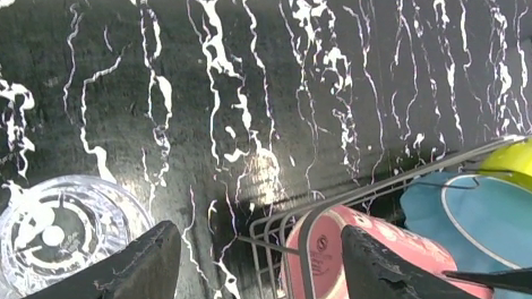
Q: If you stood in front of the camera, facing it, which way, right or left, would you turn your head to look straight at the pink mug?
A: left
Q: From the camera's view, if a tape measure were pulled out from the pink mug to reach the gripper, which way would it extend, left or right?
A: left
